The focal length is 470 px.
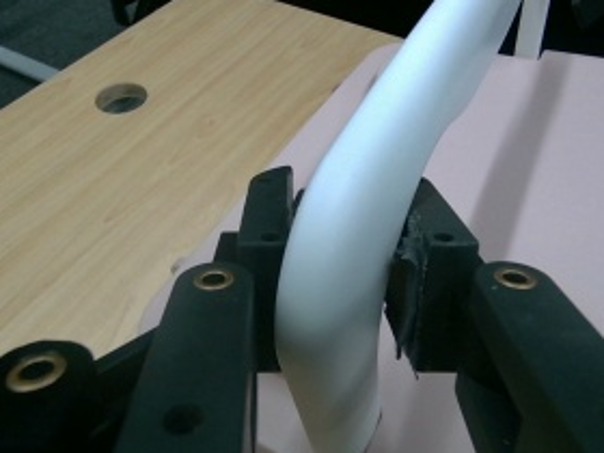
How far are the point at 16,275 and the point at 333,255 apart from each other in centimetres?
32.1

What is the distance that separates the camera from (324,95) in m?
0.46

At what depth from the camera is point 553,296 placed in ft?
0.24

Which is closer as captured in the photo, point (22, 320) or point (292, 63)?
point (22, 320)

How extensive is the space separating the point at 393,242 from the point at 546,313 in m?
0.03

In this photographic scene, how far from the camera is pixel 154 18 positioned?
0.55 m

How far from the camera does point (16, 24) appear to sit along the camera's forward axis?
5.689ft

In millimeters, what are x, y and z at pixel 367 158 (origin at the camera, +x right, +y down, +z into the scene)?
(12, -13, 86)

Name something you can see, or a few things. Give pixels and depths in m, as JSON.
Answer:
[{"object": "white handle", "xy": [365, 177], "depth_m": 0.085}]

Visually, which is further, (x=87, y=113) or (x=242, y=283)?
(x=87, y=113)

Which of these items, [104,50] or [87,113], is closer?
[87,113]

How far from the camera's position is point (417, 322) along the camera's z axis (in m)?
0.09

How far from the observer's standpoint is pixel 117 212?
0.36 metres

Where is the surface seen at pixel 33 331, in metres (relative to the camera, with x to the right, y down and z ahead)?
(-0.174, 0.068, 0.301)

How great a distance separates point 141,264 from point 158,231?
3.0 centimetres

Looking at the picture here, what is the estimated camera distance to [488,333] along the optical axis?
0.235 ft

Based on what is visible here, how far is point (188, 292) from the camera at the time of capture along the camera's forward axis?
75 mm

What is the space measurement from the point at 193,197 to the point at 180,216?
22 mm
